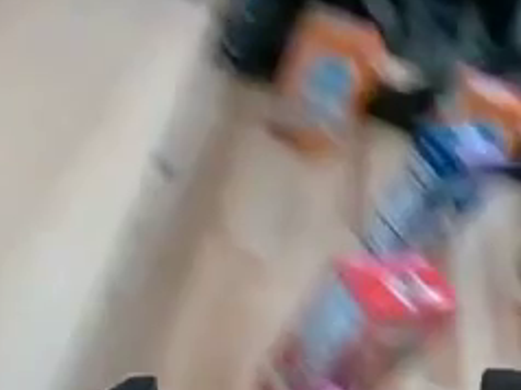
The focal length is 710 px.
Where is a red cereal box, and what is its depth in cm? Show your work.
Location: (379, 310)
Edges: (313, 296), (390, 373)
Span in the image = sqrt((390 - 313)^2 + (373 - 296)^2) = 109 px
Actual span: about 6.4 cm
Distance from the camera = focal length * actual span / span in the image = 710 * 6.4 / 109 = 41.7 cm
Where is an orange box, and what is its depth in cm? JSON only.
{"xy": [329, 71], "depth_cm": 69.5}
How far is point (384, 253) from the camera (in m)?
0.623
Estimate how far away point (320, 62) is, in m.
0.693
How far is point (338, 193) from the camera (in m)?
0.655
